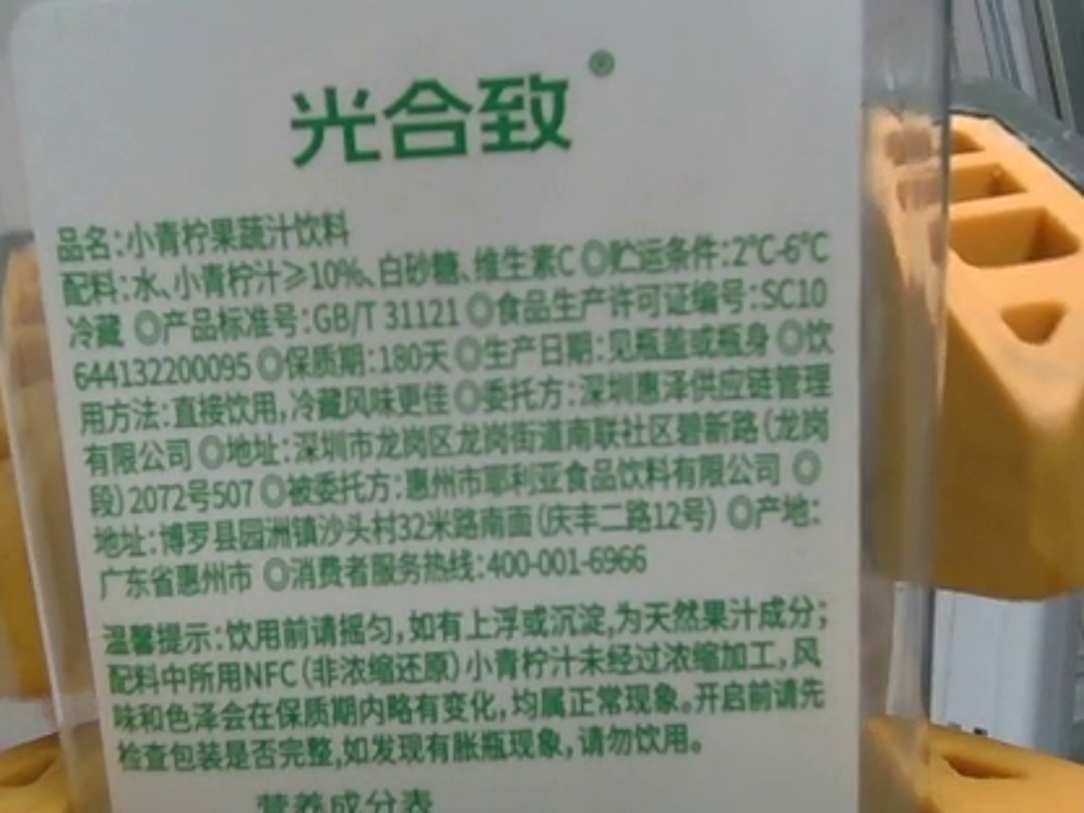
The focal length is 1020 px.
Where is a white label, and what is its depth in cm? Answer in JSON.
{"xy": [452, 282], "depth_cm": 6.3}
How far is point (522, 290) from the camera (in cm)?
6.3
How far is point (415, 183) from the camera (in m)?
0.062
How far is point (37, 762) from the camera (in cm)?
8.4
